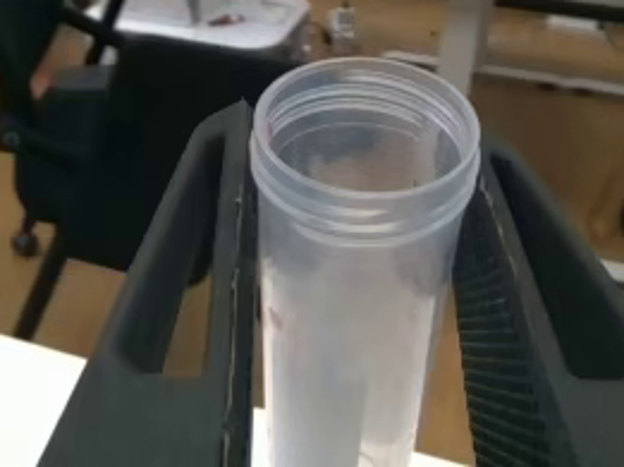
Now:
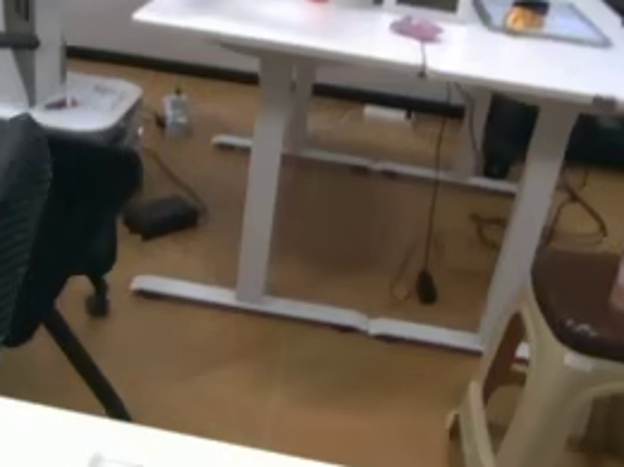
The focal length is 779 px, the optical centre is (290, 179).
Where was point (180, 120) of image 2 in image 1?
[347, 36]
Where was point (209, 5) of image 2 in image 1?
out of view
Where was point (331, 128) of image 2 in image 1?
[511, 41]
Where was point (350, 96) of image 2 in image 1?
[531, 6]
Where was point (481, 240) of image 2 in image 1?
out of view
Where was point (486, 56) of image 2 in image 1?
out of view
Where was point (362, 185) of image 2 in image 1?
[550, 105]
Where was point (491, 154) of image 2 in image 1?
out of view
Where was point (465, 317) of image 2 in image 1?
out of view
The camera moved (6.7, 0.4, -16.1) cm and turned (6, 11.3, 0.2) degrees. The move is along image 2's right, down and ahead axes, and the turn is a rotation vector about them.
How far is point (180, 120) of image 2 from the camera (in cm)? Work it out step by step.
In image 1: (347, 36)
Lens distortion: small
With the camera's turn undone = (347, 36) rotated by (-6, -11.3, -0.2) degrees = (193, 119)
Parallax in x = 193 − 180 = 13 px
Pixels from centre = 193 − 290 = -97 px
Depth = (focal length × move right − pixels from centre × move ahead) ÷ parallax = (779 × 6.7 − (-97) × (-16.1)) ÷ 13 = (5219.3 − 1561.7) ÷ 13 = 3657.6 ÷ 13 = 281.4 cm
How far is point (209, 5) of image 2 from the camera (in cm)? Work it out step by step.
In image 1: out of view, so can't triangulate
Depth by eye ≈ 171.5 cm
